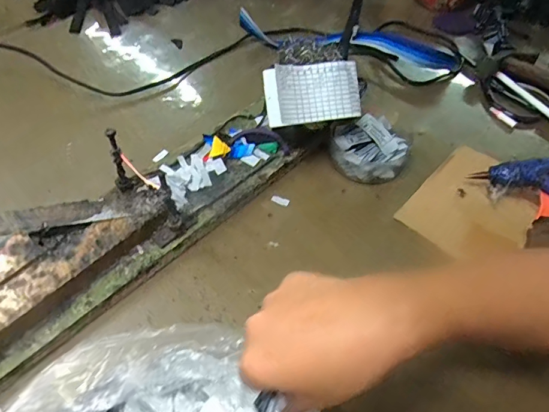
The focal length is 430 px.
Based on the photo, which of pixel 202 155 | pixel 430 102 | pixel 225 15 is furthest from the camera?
pixel 225 15

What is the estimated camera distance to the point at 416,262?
0.45 metres

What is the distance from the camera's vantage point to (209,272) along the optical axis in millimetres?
428

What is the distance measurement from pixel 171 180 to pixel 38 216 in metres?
0.13

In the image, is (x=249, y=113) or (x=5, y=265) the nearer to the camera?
(x=5, y=265)

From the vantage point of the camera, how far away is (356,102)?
18.79 inches

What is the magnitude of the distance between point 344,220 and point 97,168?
0.29 meters

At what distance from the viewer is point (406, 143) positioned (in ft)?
1.72

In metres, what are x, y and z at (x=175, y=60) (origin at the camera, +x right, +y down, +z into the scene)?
(-0.157, -0.232, 0.683)

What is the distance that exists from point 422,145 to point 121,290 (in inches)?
15.53

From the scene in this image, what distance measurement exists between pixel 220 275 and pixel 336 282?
204mm

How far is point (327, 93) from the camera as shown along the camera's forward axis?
46.5 cm

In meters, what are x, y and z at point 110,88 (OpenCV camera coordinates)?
(-0.239, -0.172, 0.626)

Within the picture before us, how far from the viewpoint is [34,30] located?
710 mm

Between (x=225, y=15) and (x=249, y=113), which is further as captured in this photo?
(x=225, y=15)

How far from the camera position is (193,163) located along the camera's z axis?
492 millimetres

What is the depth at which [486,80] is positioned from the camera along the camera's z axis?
64.8 centimetres

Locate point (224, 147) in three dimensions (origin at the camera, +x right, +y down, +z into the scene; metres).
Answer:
(-0.059, -0.069, 0.508)

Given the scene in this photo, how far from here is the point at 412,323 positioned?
221mm

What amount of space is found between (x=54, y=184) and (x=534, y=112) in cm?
63.9

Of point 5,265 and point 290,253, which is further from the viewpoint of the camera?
point 290,253

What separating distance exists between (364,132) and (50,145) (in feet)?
1.26

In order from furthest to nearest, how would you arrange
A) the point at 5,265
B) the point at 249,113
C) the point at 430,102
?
the point at 430,102
the point at 249,113
the point at 5,265
